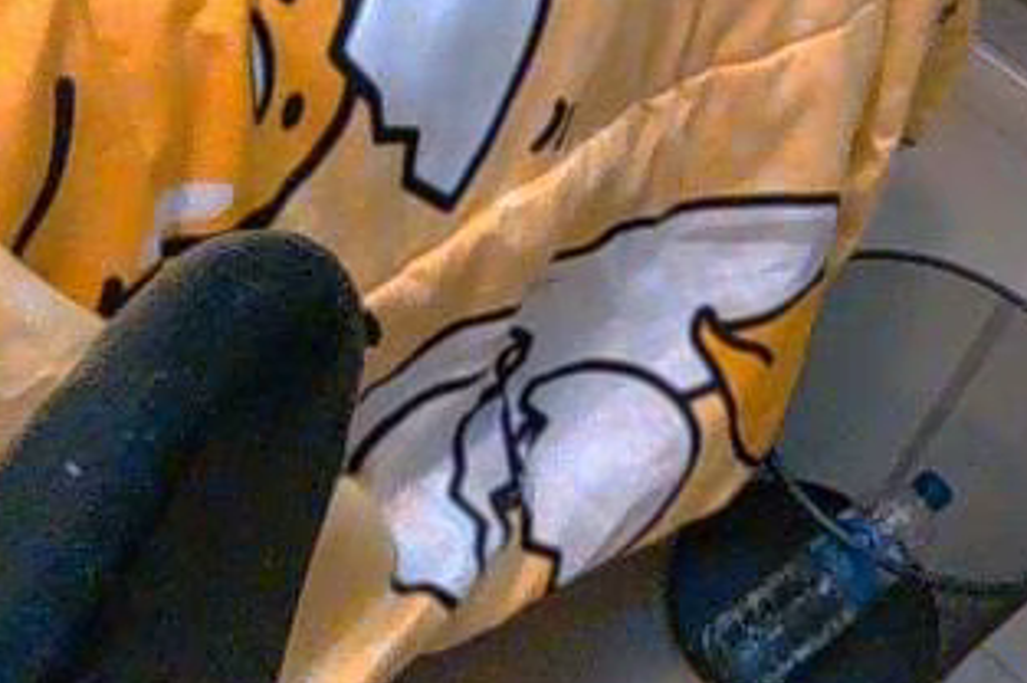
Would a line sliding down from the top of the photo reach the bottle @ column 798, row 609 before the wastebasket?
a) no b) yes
a) no
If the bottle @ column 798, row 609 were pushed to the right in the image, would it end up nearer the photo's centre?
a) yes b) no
b) no
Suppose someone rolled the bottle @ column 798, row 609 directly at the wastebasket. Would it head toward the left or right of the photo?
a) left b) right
b) right
